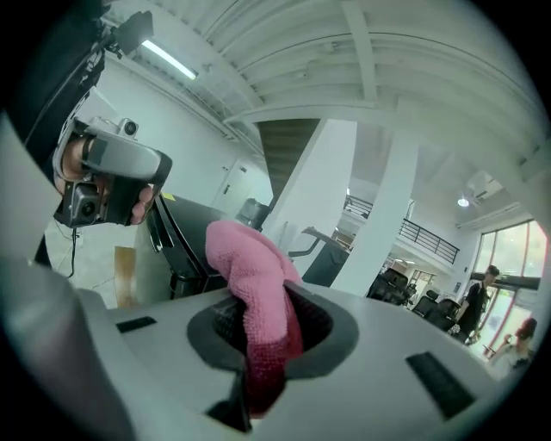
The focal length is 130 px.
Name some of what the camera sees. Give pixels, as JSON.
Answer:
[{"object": "pink cloth", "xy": [250, 268]}]

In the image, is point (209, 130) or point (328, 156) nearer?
point (328, 156)

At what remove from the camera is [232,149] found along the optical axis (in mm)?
3343

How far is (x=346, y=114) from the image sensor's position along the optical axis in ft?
3.504

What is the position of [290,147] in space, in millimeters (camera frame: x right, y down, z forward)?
(316, -1278, 2194)

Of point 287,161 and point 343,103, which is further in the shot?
point 287,161

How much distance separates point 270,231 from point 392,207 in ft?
3.568

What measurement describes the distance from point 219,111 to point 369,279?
12.053ft

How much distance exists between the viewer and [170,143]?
2185mm

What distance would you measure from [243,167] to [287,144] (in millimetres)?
2048

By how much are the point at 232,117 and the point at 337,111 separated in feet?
6.403

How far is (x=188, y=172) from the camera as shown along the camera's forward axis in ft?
9.179

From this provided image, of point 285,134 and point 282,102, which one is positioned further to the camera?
point 285,134

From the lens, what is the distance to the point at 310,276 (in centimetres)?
124.7

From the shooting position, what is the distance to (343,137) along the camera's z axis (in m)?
1.814

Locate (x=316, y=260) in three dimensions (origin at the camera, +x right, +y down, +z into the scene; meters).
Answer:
(0.442, 0.438, 1.261)

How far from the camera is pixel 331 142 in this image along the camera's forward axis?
1.585 m

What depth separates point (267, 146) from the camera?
248.1cm
